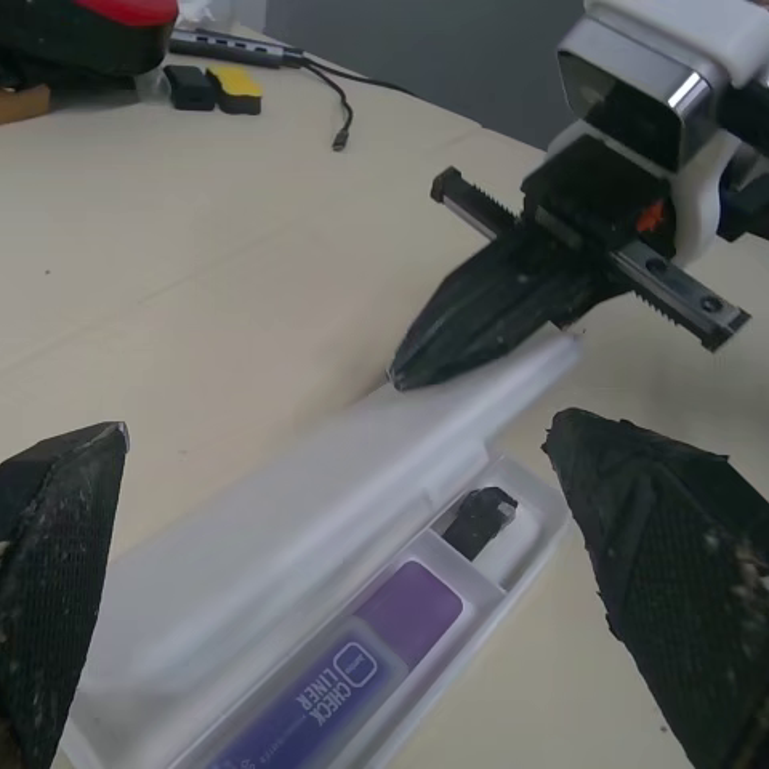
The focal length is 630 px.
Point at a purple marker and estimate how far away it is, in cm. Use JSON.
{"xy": [303, 728], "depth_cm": 19.1}
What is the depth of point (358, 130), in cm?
57.4
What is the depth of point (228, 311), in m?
0.343
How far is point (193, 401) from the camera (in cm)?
29.0
